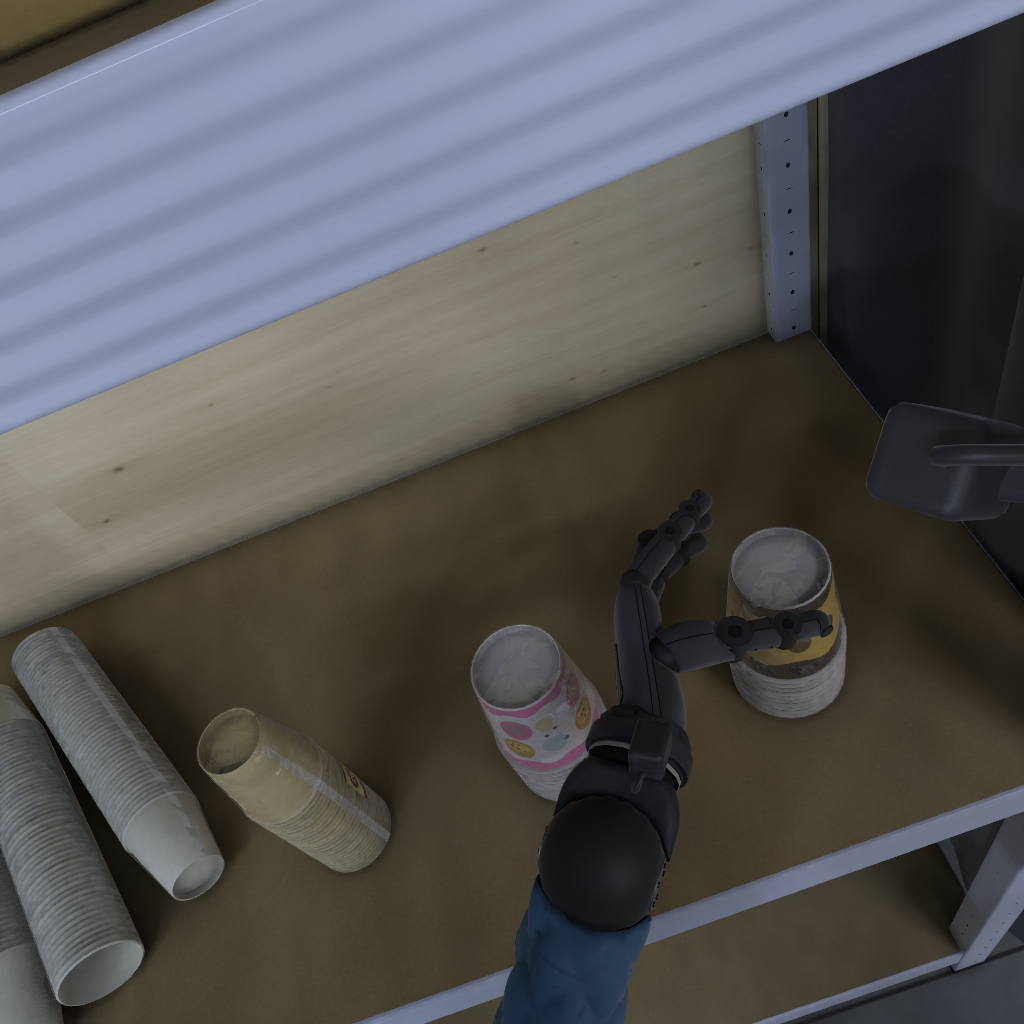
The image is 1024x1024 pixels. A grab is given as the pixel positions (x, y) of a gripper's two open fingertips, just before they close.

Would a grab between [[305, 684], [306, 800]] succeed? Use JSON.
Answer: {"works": false, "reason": "misses"}

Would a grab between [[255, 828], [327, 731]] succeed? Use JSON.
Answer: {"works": false, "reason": "slips"}

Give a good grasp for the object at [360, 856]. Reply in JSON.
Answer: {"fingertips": [[222, 809], [293, 716]]}

